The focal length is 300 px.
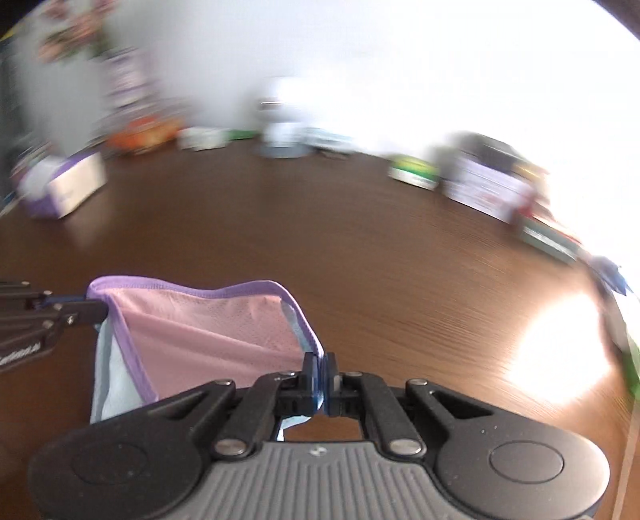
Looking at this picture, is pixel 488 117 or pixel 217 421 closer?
pixel 217 421

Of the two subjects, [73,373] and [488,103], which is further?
[488,103]

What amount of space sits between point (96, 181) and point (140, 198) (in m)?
0.140

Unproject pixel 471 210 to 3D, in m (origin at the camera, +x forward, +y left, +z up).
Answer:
(0.368, -0.212, 0.112)

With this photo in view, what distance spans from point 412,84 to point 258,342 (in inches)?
16.96

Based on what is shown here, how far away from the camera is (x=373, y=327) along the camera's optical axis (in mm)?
234

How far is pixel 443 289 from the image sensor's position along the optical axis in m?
0.264

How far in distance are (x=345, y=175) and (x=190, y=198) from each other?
221mm

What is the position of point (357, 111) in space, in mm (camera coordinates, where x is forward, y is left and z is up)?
(430, -63, 300)

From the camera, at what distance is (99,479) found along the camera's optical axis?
1.48 inches

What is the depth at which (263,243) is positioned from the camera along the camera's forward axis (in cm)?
29.8

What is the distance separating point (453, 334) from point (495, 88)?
1.179 ft

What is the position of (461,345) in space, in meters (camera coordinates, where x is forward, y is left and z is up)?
(0.223, -0.116, -0.045)

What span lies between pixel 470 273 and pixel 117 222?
439mm

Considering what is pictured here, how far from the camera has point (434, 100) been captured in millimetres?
359

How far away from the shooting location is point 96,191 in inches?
15.56

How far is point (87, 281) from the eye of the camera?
25.4 cm

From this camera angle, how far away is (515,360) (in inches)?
8.34

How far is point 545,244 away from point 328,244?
0.287m

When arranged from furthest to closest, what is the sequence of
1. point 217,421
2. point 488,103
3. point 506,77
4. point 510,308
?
point 488,103, point 506,77, point 510,308, point 217,421

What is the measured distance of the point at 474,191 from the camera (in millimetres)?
350

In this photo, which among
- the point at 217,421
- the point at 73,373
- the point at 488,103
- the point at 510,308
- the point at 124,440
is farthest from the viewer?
the point at 488,103
